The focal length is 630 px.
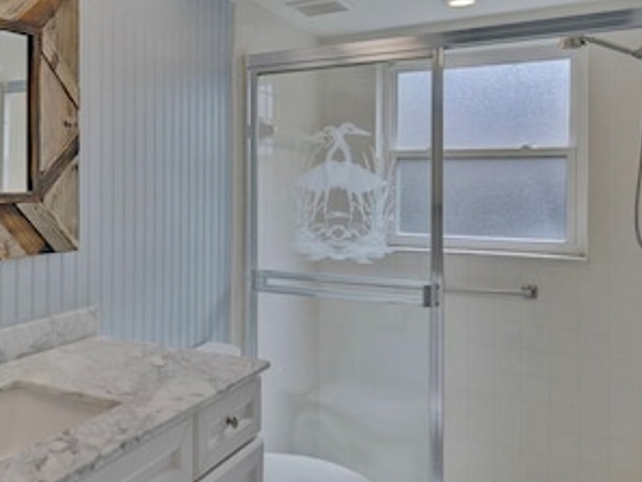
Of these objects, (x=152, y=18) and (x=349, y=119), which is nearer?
(x=152, y=18)

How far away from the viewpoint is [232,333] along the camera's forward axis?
2.61 m

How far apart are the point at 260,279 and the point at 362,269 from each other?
1.38 ft

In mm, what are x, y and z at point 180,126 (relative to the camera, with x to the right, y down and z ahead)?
(-503, -409, 2175)

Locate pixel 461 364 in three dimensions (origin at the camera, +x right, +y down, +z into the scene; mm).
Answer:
(597, 530, 2991)

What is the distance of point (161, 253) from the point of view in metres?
2.11

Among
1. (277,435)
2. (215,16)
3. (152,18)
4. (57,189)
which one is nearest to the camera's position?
(57,189)

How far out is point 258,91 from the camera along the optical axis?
2.61 m

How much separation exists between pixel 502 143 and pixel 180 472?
6.96 ft

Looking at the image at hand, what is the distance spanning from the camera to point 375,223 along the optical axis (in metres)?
2.59

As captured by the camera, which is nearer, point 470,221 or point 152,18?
point 152,18

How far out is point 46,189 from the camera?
5.18 ft

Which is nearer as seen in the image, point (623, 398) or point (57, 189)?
point (57, 189)

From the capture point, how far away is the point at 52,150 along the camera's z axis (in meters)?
1.59

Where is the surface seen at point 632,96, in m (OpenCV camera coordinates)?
(1.22, -0.59, 2.70)

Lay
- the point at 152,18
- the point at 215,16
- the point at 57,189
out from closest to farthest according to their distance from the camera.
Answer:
1. the point at 57,189
2. the point at 152,18
3. the point at 215,16

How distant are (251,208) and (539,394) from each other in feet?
4.74

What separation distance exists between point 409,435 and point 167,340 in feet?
3.52

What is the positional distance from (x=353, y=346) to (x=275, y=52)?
125 cm

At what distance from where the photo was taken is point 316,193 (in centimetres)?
266

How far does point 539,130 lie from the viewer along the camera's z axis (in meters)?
2.84

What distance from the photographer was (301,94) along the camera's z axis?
2.61 meters

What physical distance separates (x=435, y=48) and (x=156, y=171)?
1126mm
